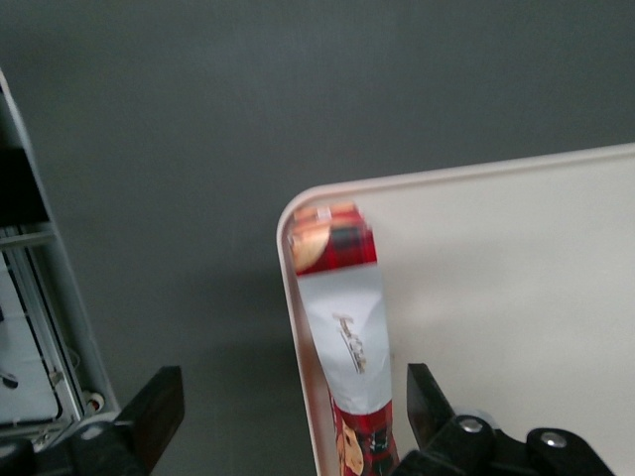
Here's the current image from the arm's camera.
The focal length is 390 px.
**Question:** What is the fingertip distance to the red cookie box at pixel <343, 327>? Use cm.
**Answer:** 3.4 cm

